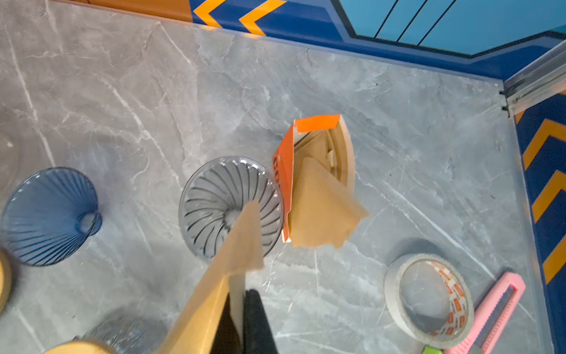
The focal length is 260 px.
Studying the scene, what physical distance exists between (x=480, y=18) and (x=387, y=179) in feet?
0.846

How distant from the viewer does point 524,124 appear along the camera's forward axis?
0.501 m

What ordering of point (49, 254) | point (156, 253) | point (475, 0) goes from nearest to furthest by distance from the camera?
point (49, 254) < point (156, 253) < point (475, 0)

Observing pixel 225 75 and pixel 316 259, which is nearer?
pixel 316 259

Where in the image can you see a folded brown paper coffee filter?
[206, 315]

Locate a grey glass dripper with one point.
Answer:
(230,205)

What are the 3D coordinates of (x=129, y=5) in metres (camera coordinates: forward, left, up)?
(0.419, 0.283, 0.296)

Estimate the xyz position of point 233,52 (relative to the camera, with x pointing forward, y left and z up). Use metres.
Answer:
(0.415, 0.084, 0.199)

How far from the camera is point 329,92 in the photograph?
1.384ft

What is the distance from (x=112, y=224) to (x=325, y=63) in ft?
1.306

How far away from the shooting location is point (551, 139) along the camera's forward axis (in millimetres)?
460

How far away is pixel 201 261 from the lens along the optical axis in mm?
326

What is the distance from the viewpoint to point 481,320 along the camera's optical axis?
0.355 metres

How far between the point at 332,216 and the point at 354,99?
23.4cm

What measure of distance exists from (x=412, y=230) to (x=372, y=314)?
0.383ft

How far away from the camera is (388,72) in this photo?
0.449 m

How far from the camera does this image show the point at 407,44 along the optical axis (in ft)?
1.494

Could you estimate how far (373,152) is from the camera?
0.405 metres

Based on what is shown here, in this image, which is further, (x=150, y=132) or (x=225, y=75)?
(x=225, y=75)

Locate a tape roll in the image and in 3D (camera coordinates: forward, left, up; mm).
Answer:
(428,300), at (363, -179, -142)
